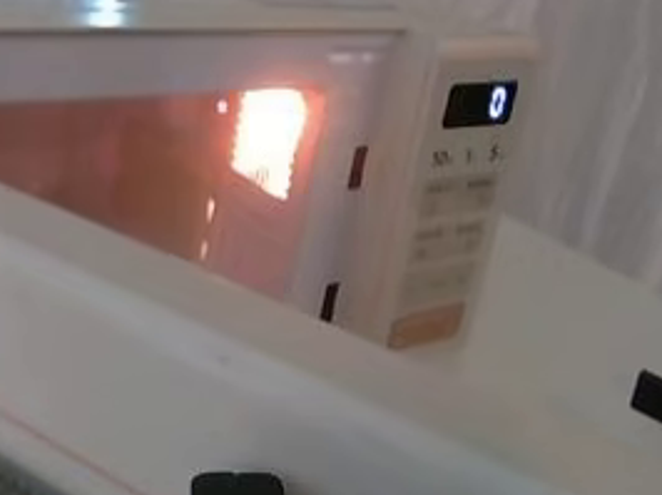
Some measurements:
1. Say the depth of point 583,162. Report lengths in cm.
The depth is 124.0 cm.
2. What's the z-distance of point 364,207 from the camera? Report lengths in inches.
20.0 in.
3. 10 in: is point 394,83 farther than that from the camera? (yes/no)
yes
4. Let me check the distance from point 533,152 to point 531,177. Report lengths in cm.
Close to 3.2 cm.
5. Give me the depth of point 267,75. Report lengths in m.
0.444 m or so.
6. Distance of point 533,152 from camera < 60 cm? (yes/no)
no
